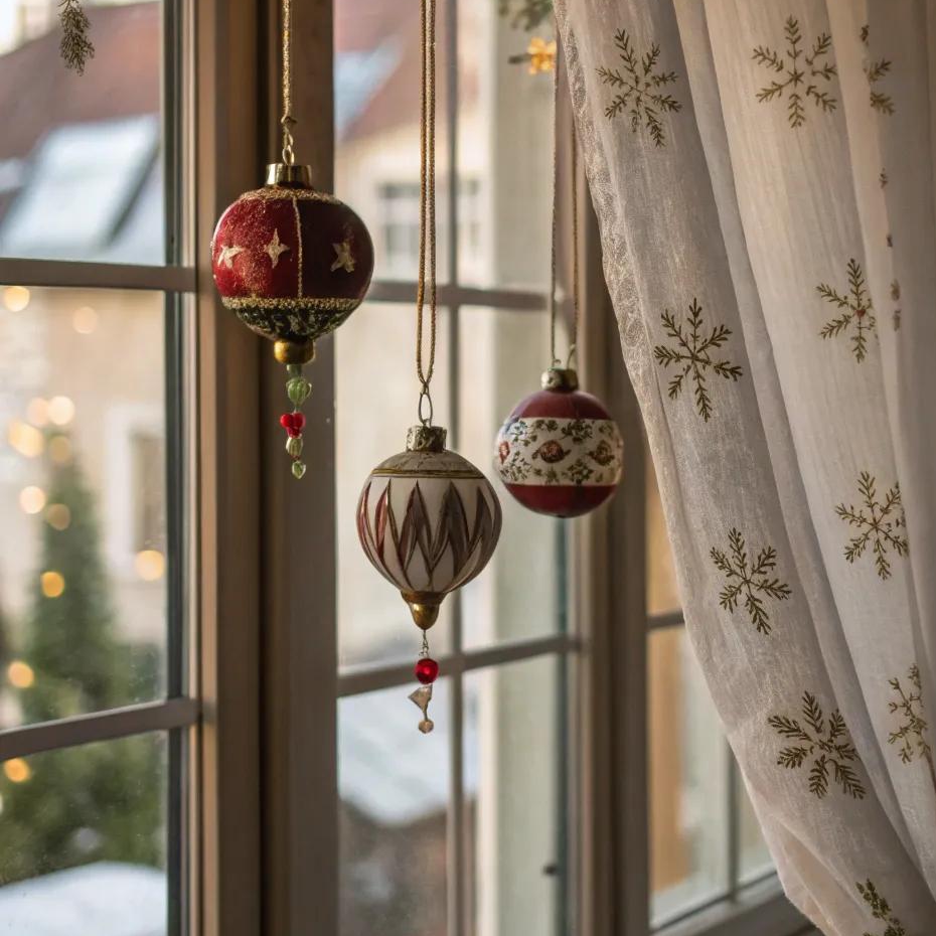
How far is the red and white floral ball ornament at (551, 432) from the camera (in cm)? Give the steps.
Edges: (518, 404), (602, 505)
Physical size: about 11.6 cm
Size in the image = sqrt((602 - 518)^2 + (505 - 404)^2) = 131 px
Focal length: about 1420 px
Distance = focal length * physical size / size in the image = 1420 * 11.6 / 131 = 125.7 cm
